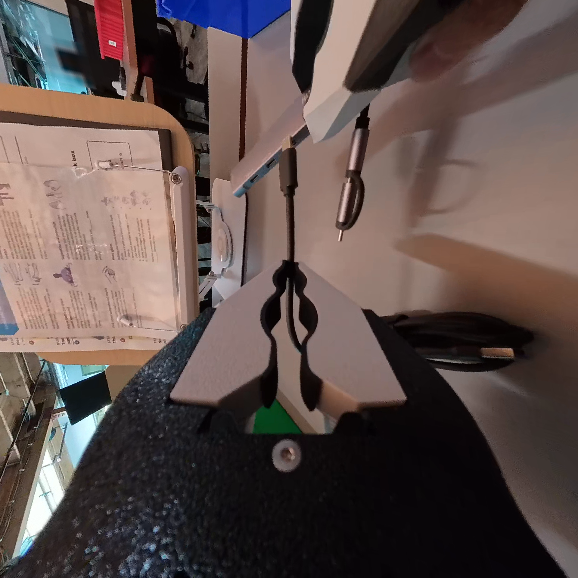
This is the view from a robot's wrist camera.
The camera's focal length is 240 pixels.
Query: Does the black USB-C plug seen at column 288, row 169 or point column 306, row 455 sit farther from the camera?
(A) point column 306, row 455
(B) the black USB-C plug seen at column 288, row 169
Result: B
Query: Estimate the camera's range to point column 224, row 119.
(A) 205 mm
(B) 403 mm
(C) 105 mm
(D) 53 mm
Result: B
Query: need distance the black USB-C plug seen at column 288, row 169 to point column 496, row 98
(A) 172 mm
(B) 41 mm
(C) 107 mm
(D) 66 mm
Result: C
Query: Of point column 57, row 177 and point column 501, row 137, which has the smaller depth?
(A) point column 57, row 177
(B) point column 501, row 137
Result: B
